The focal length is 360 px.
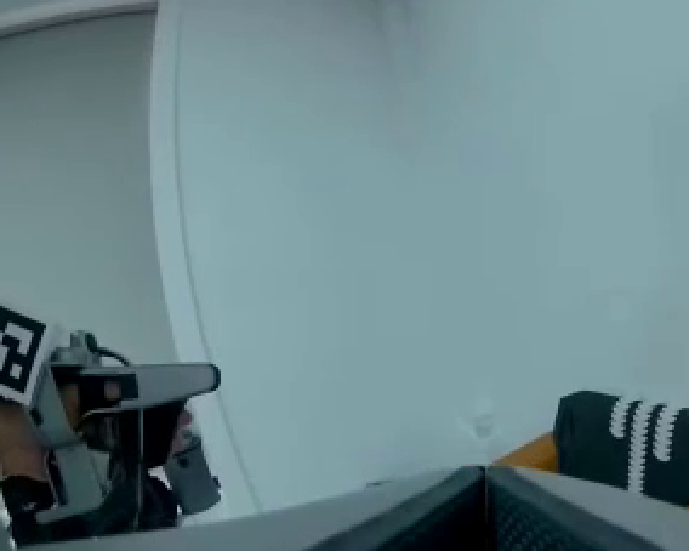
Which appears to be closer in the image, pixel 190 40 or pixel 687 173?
pixel 687 173

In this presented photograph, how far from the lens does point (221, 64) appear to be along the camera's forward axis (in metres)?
1.42

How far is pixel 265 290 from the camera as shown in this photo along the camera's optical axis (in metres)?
1.38

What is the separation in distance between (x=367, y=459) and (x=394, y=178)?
1139 mm

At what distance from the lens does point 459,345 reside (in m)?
1.39

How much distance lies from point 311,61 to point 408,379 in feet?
4.51

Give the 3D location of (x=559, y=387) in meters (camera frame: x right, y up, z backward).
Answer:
(0.606, -0.340, -0.919)

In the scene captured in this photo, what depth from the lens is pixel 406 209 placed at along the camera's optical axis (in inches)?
59.53

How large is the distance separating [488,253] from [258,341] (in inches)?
33.83

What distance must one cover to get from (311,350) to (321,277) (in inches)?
10.55

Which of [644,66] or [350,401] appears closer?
[644,66]

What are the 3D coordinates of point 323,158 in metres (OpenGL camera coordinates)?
(-0.095, 0.453, -1.467)

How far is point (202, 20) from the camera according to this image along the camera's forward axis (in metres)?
1.42

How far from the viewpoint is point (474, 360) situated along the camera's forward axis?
4.300 feet

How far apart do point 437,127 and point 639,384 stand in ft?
3.81

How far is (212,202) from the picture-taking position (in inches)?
54.18

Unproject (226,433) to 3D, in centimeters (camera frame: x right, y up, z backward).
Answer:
(-43.7, -54.0, -130.8)

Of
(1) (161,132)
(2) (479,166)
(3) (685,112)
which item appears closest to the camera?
(3) (685,112)

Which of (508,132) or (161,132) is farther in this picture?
(161,132)

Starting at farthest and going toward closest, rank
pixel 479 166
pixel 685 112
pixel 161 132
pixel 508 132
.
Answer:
pixel 161 132 → pixel 479 166 → pixel 508 132 → pixel 685 112

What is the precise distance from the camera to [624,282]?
672 mm

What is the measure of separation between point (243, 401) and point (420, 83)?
1.41 m

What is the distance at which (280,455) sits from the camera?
133.1 centimetres
